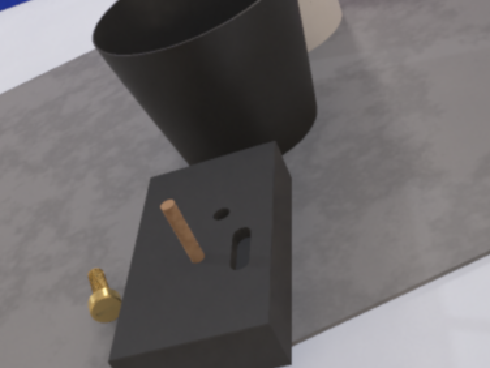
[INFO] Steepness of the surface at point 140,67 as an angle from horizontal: 82°
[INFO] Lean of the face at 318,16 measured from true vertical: 0°
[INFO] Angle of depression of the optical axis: 34°
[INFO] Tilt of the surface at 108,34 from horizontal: 82°
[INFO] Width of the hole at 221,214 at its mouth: 0.8 centimeters
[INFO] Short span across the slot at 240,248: 0.8 centimeters
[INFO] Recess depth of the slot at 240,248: 0.6 centimeters
